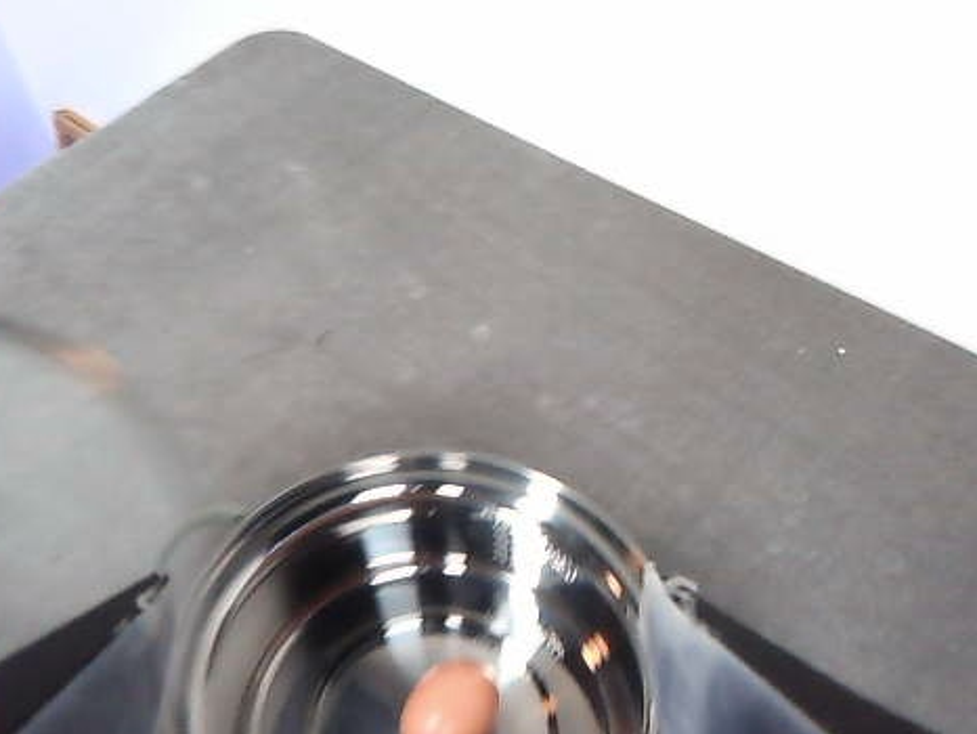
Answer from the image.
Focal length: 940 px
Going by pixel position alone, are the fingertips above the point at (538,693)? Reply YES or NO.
YES.
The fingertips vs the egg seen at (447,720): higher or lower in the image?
In the image, the fingertips appear higher than the egg seen at (447,720).
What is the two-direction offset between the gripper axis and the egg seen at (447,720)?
The gripper should go 0.4 in to the right and 8.8 in down.
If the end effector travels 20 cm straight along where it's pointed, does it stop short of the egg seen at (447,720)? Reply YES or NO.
YES
